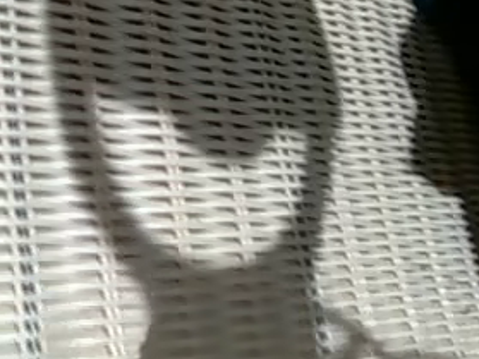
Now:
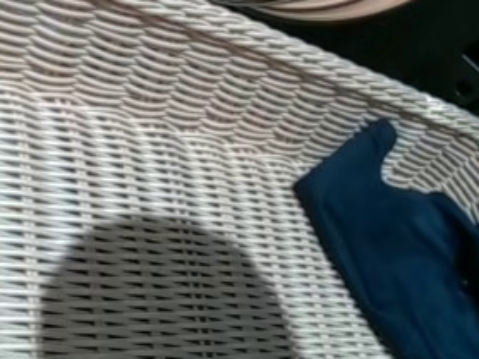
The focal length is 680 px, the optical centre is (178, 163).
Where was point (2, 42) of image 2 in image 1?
out of view
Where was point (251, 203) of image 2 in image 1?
out of view
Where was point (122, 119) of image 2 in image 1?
out of view
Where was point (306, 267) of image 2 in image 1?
out of view
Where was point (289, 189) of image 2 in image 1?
out of view
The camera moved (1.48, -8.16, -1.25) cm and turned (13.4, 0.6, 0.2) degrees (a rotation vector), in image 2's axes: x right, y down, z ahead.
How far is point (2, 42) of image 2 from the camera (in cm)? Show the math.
Same point in image 1: out of view, so can't triangulate
Depth by eye ≈ 28.8 cm
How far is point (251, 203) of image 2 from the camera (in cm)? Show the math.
Same point in image 1: out of view, so can't triangulate
Depth by eye ≈ 35.1 cm
